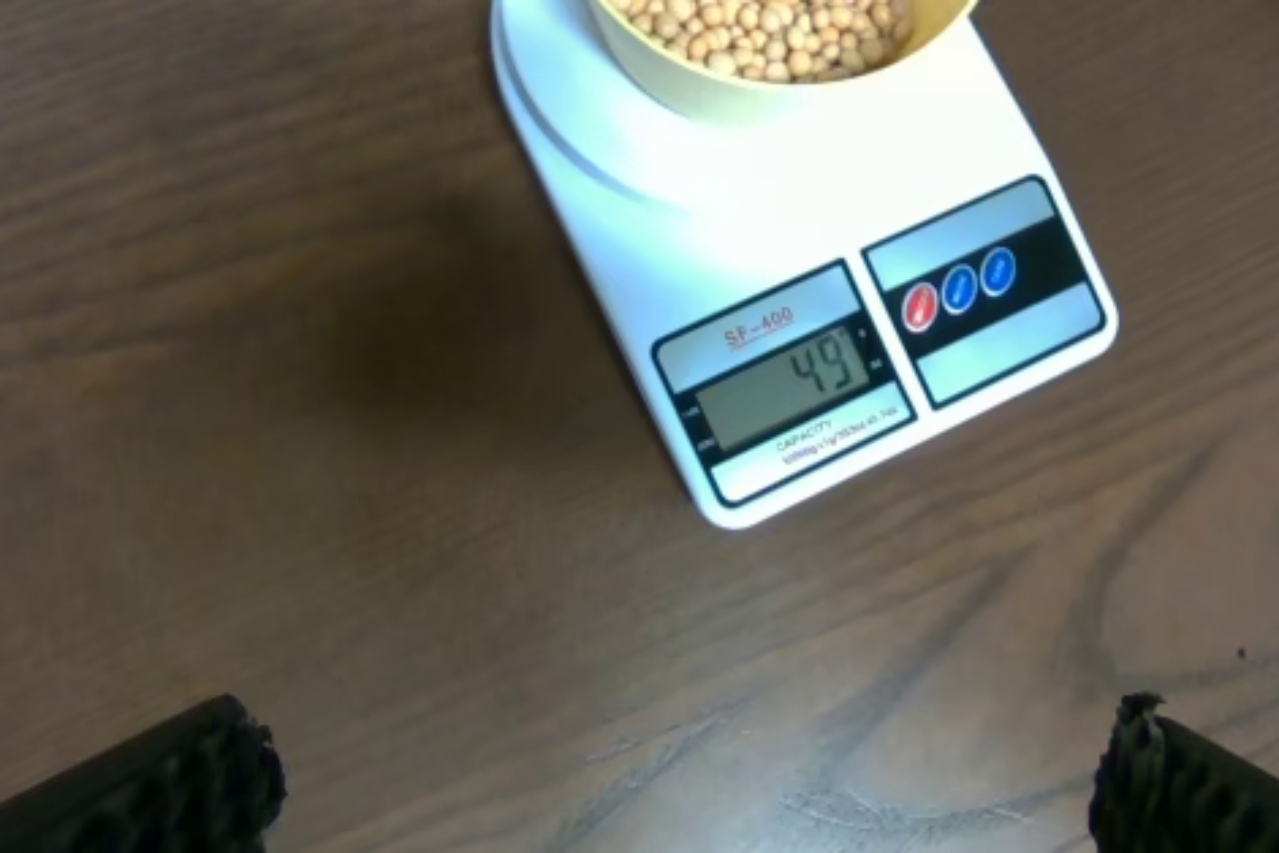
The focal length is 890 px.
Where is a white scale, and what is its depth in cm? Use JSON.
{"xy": [843, 273], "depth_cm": 27.3}
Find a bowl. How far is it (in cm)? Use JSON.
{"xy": [723, 99], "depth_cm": 22.6}
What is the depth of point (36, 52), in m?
0.287
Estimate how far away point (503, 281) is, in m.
0.287
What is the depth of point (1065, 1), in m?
0.322
